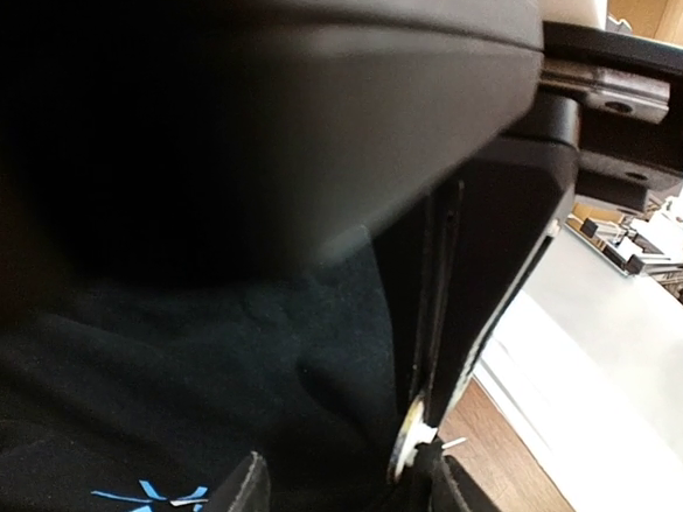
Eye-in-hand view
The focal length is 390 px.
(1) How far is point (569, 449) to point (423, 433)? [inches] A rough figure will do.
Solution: 6in or so.
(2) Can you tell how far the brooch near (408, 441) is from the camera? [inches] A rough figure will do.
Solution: That's 4in.
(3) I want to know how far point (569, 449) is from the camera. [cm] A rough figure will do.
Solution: 19cm.
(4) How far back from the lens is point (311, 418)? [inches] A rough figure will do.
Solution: Its depth is about 6in.
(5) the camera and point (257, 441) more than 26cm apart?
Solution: No
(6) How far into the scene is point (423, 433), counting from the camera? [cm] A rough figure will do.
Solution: 10cm.
